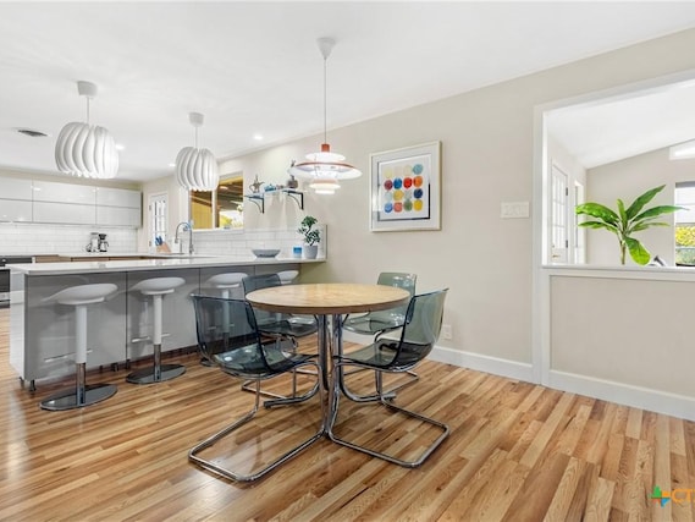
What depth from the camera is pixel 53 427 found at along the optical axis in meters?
2.18

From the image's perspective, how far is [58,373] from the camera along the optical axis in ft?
9.20

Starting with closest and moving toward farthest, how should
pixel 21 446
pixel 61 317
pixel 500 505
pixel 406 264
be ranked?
pixel 500 505 → pixel 21 446 → pixel 61 317 → pixel 406 264

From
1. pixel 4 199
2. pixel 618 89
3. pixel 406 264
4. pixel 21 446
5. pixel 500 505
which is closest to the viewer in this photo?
pixel 500 505

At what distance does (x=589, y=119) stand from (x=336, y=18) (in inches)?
118

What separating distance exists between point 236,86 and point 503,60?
2.14 m

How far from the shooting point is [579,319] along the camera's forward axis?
8.47 feet

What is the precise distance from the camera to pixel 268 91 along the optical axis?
10.6 feet

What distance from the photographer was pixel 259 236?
5081 mm

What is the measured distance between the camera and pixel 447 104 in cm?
322

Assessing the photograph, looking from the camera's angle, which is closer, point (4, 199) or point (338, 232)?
point (338, 232)

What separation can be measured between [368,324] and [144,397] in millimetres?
1651

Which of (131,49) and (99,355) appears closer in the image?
(131,49)

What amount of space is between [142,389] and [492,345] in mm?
2747

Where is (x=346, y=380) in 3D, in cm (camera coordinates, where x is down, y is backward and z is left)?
(96, -293, 0)

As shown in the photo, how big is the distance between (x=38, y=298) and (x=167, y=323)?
98cm

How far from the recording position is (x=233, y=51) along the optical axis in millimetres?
2564

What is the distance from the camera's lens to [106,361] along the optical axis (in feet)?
10.0

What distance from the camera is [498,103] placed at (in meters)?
2.91

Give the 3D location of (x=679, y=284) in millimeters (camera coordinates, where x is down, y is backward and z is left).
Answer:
(146, -2209, -2097)

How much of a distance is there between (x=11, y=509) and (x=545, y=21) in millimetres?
3552

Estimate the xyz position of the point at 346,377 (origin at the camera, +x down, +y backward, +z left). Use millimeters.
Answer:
(947, -2980, 5)
